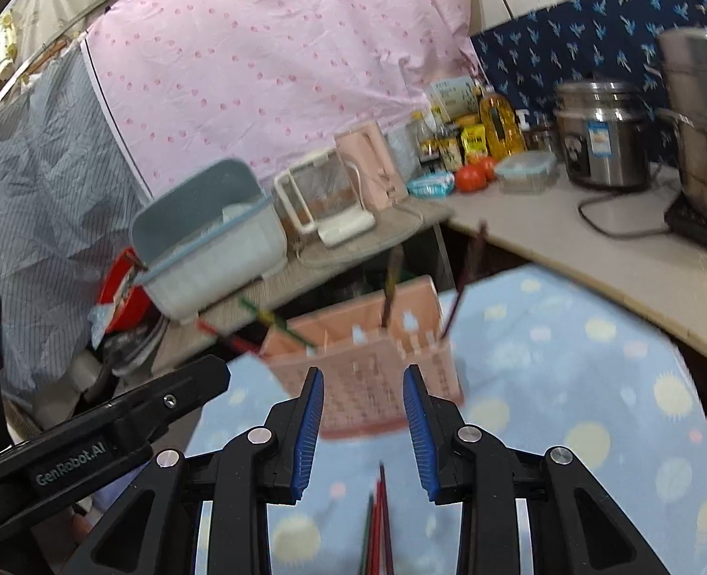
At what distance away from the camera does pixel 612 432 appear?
204 mm

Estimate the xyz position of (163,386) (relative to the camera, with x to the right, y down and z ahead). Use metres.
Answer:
(-0.077, 0.039, 0.105)

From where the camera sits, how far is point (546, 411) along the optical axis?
0.878 feet

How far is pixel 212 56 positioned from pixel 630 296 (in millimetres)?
1131

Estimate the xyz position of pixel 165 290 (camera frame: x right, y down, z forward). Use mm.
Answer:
(-453, 4, 654)

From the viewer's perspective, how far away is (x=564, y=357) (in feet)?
1.021

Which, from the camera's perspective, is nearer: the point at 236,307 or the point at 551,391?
the point at 551,391

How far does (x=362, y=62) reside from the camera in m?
0.835

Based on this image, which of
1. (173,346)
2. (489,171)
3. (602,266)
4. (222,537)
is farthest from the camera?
(489,171)

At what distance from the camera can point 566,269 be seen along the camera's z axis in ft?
1.320

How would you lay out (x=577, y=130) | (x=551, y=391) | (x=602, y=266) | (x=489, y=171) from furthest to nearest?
(x=489, y=171) > (x=577, y=130) > (x=602, y=266) > (x=551, y=391)

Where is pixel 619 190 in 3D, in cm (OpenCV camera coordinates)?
(60.0, -23.2, 48.7)

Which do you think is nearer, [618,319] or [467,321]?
[618,319]

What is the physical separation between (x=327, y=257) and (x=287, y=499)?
25.97 inches

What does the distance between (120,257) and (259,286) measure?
60.1 cm

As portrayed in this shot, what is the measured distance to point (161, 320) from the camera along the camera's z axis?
30.85 inches

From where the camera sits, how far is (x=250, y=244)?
68.6 cm

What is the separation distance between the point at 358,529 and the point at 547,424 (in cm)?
22.3

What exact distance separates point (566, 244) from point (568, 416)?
319mm

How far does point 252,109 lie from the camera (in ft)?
2.591

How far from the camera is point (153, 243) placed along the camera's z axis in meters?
0.767

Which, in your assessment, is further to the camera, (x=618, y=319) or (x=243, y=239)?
(x=243, y=239)

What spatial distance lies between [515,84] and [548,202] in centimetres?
64.9
